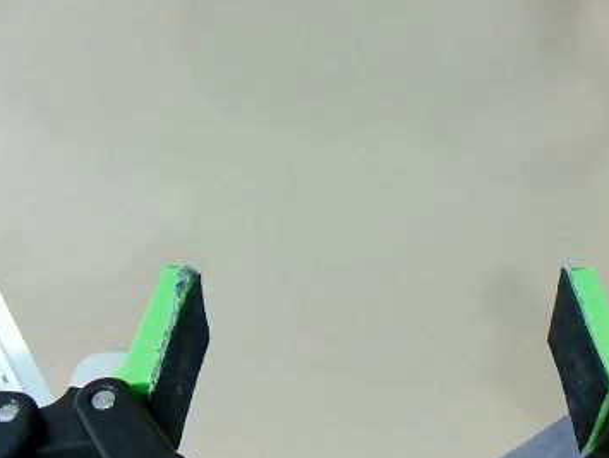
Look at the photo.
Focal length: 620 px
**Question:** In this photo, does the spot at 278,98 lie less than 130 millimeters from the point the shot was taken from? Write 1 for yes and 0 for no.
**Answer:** 0

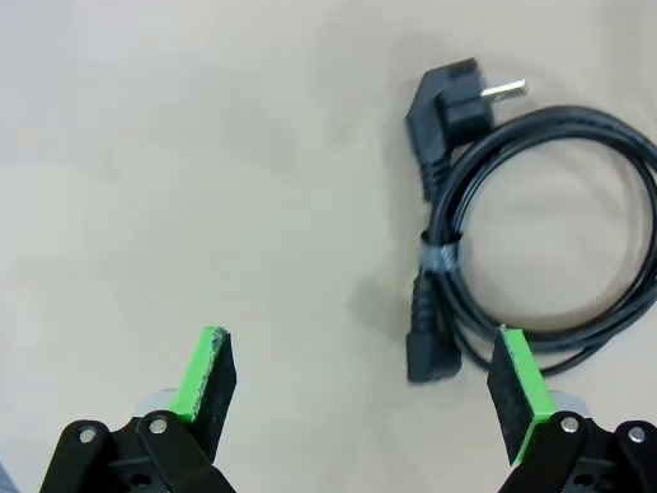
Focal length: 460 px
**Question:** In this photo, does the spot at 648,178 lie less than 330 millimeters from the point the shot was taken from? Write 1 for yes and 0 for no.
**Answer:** 1

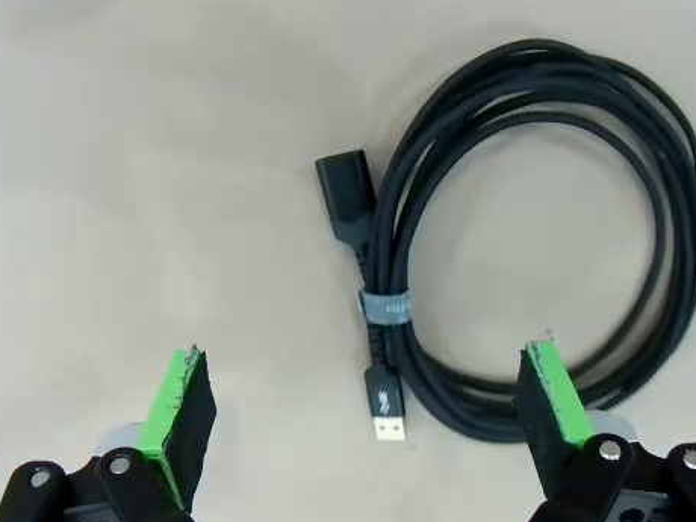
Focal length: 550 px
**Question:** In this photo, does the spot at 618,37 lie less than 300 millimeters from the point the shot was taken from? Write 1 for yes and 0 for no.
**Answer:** 1

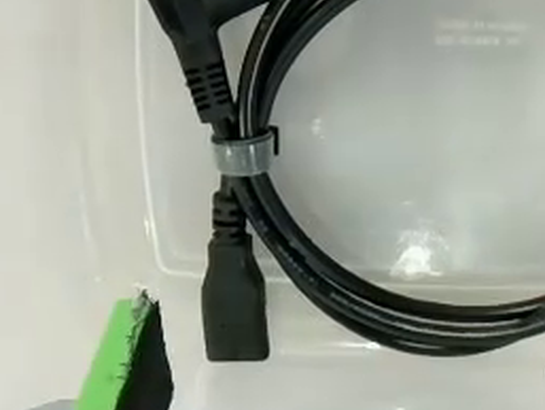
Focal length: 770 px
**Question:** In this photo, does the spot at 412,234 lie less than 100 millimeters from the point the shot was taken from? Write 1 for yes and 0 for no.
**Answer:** 0

